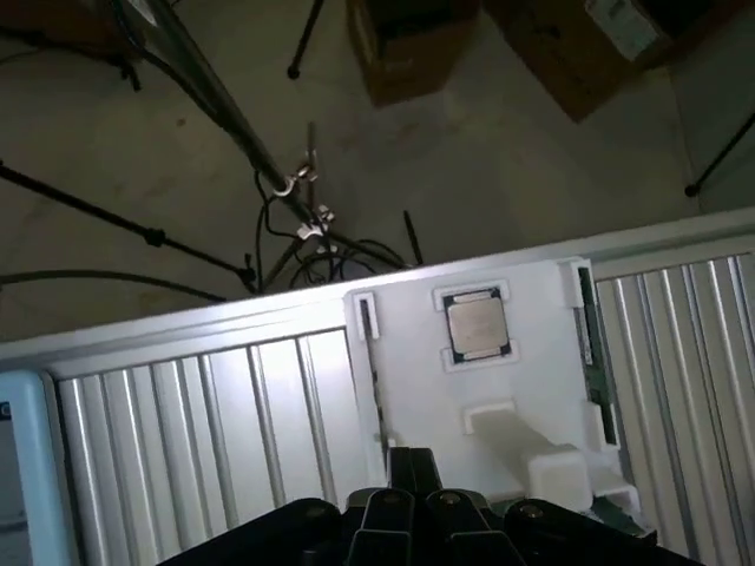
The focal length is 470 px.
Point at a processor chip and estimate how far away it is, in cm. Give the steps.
Pixel: (476, 315)
Edge pixels: (471, 291), (483, 358)
Apparent span = √((483 − 471)² + (358 − 291)²) = 68 px
True span ≈ 5.2 cm
Distance = focal length × true span ÷ apparent span = 470 × 5.2 ÷ 68 = 35.9 cm
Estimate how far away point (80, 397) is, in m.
0.365
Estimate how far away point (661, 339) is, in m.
0.378
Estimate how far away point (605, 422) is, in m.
0.346
